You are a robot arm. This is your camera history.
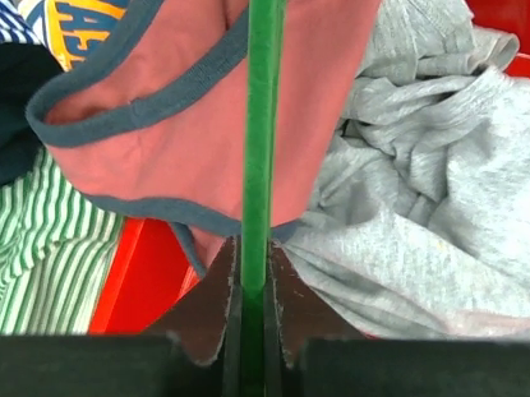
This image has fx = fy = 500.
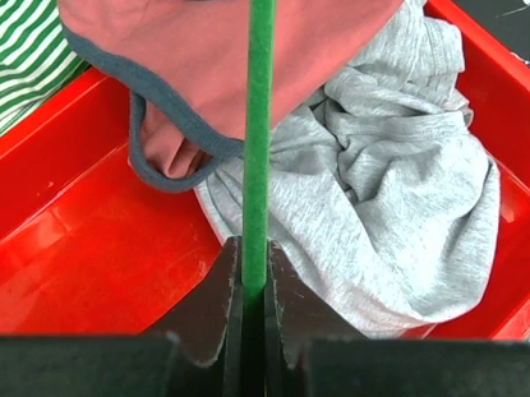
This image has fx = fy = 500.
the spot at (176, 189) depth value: 30.8 cm.
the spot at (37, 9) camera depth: 35.7 cm.
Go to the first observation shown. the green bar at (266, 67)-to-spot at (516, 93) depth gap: 14.5 cm.
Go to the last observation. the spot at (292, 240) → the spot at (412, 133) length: 9.8 cm.
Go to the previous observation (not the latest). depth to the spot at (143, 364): 3.3 cm.
